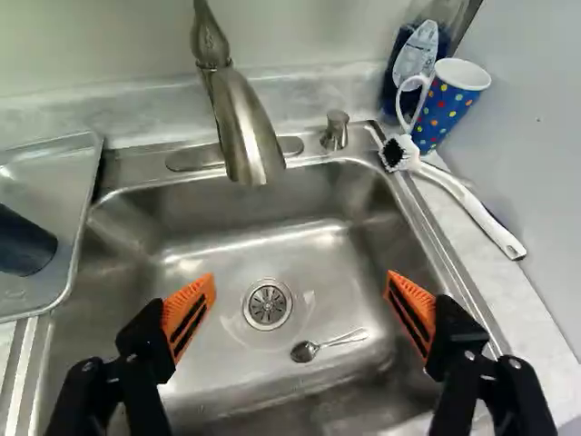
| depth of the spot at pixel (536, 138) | 31.1 centimeters |
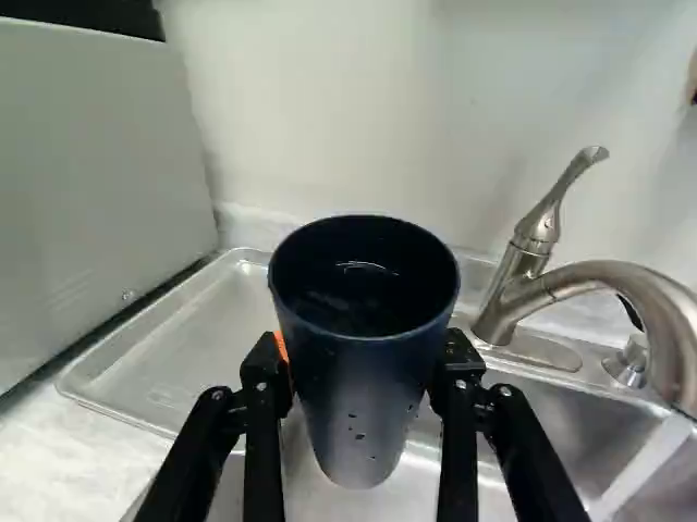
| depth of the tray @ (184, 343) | 34.0 centimeters |
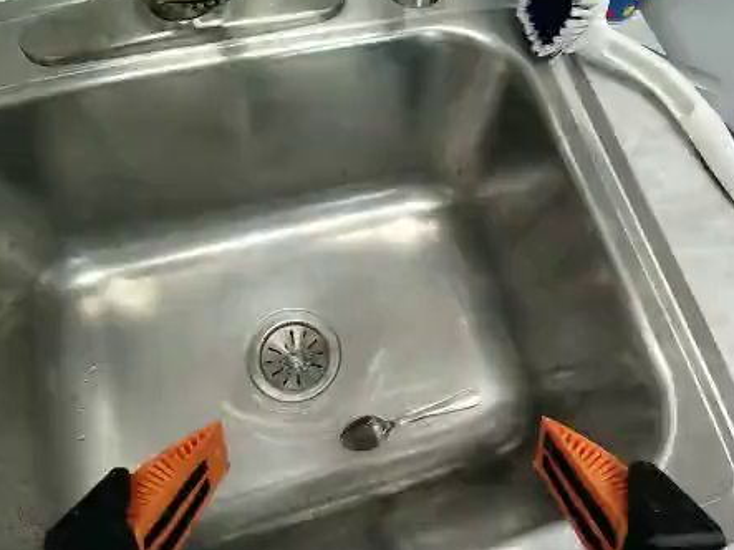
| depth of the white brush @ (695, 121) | 33.8 centimeters |
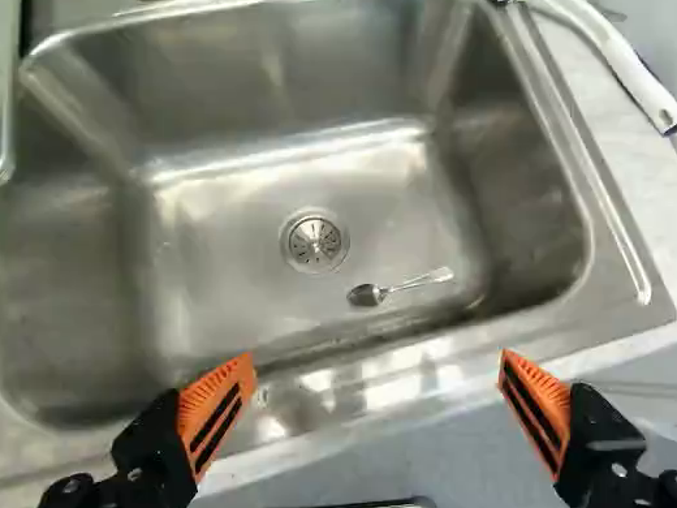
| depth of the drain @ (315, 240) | 50.8 centimeters |
